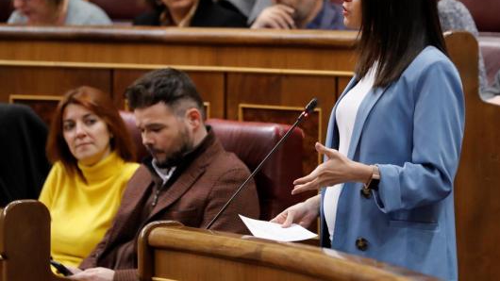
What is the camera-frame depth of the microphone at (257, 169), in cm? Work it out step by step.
Edge pixels: (316, 99), (209, 228)
Actual size across the view: about 36.4 cm
Size in the image = sqrt((316 - 209)^2 + (228 - 99)^2) = 168 px
Focal length: about 3120 px
Distance from the camera = focal length * actual size / size in the image = 3120 * 36.4 / 168 = 676.0 cm
